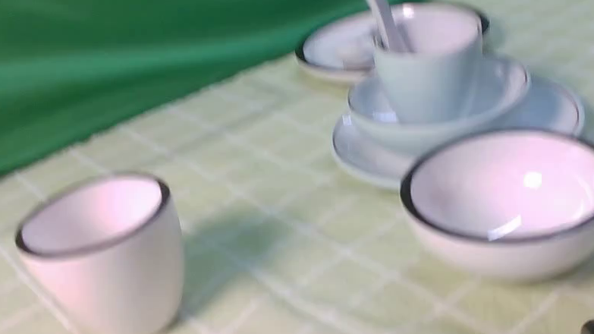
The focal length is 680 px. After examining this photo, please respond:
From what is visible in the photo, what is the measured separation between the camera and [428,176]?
0.377m

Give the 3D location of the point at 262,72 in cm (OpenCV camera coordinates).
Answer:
(-3.5, -9.6, 70.6)

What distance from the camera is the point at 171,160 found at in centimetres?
57.0

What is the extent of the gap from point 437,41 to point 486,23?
0.051 m

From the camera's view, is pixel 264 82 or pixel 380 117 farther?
pixel 264 82

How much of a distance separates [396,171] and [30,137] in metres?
0.334

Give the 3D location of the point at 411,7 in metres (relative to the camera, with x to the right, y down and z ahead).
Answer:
(0.123, -0.172, 0.734)

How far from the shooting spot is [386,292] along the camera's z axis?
368 mm

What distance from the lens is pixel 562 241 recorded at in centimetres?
29.9

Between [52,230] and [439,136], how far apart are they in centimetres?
23.0

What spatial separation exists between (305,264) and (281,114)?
0.227 meters

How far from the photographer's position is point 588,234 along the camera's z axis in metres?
0.303

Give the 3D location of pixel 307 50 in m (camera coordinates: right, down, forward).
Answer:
(0.011, -0.115, 0.683)

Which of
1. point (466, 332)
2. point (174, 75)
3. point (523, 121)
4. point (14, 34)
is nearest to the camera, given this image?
point (466, 332)

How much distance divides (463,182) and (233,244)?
0.503ft

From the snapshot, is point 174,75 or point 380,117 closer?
point 380,117

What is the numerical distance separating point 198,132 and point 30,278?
7.74 inches

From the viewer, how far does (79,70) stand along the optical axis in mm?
632

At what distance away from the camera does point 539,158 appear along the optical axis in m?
0.376

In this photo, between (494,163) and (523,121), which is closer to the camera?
(494,163)

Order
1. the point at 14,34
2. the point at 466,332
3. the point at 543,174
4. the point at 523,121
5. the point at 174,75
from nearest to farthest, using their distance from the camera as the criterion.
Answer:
the point at 466,332
the point at 543,174
the point at 523,121
the point at 14,34
the point at 174,75

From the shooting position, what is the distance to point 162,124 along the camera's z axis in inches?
25.13

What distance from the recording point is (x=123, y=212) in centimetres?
39.0
